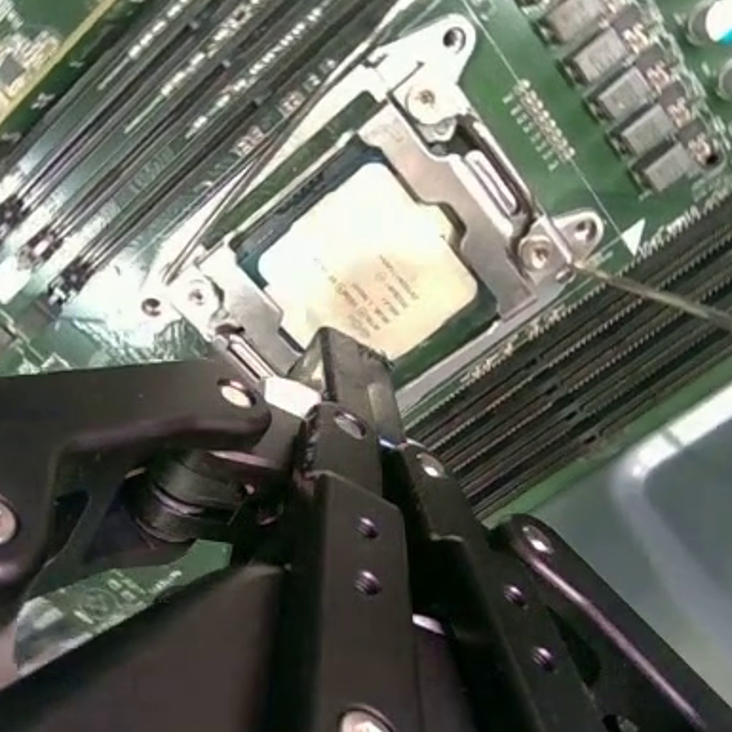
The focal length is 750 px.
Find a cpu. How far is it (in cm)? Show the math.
Pixel: (367, 278)
Edges: (292, 339), (444, 211)
Apparent span = √((444 - 292)² + (339 - 211)²) = 199 px
True span ≈ 4.8 cm
Depth = focal length · true span / apparent span = 750 · 4.8 / 199 = 18.1 cm
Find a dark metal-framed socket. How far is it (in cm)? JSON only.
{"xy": [443, 107], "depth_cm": 17.0}
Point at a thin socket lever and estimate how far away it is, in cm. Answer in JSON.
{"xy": [691, 307], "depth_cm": 19.2}
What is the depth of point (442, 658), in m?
0.090
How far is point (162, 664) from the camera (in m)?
0.068
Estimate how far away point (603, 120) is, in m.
0.175
